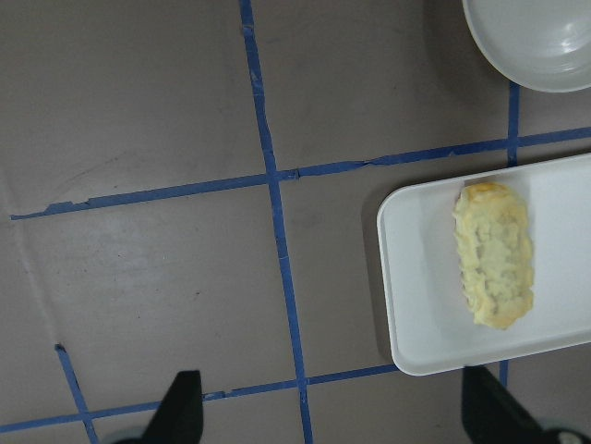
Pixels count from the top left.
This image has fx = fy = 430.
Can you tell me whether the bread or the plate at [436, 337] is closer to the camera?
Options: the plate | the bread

the bread

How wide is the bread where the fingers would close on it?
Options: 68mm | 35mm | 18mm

68mm

